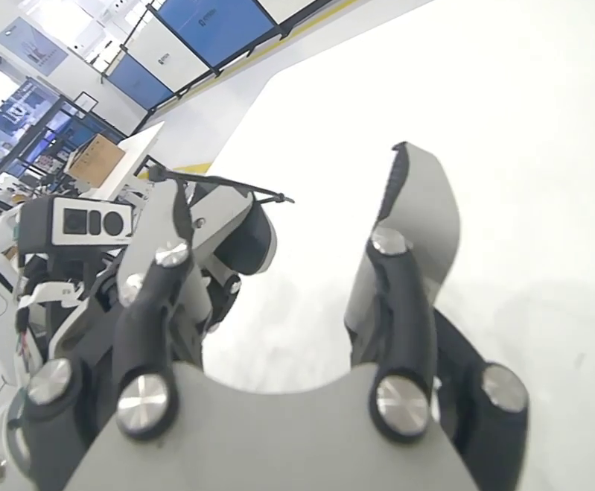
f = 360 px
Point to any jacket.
Not found.
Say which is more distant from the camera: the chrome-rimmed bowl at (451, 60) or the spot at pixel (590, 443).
Not in frame.
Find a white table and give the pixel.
(549, 97)
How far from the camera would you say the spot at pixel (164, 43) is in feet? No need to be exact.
Around 10 feet.
